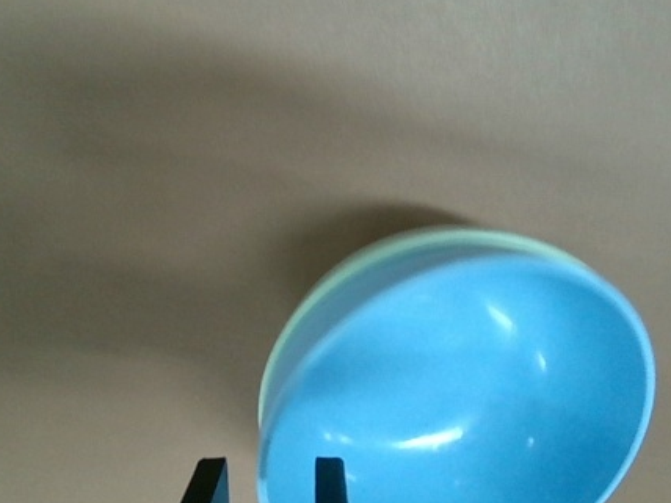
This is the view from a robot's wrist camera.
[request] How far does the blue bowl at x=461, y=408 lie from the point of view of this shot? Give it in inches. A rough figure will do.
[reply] 10 in.
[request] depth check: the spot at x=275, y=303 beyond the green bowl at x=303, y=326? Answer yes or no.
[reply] Yes
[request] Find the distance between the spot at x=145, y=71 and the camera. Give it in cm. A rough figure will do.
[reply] Depth: 21 cm.
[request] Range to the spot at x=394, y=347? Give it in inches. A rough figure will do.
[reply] About 10 in from the camera.
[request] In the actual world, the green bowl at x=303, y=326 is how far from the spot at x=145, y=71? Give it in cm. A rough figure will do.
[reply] Around 11 cm.
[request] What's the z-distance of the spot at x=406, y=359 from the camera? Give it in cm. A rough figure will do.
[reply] I'd say 25 cm.
